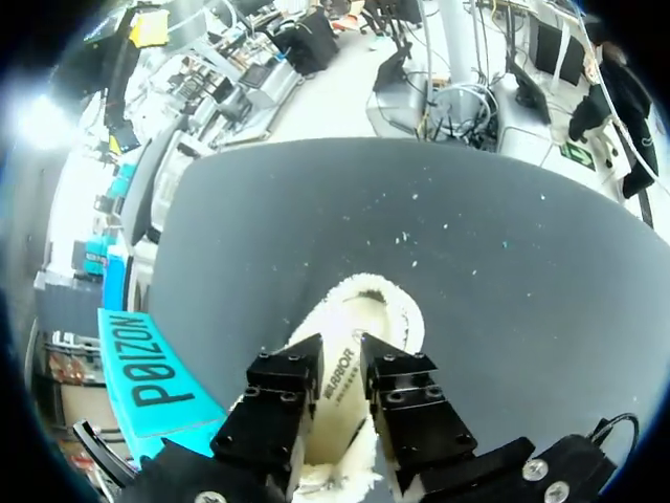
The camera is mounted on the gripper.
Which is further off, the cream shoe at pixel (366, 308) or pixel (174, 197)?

pixel (174, 197)

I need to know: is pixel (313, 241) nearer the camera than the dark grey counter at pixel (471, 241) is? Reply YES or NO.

NO

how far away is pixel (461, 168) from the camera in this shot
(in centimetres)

16.7 centimetres

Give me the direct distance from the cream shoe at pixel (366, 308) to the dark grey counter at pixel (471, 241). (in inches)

3.9 inches

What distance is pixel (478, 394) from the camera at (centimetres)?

12.7 centimetres

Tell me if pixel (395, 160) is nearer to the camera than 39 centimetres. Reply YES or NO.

YES

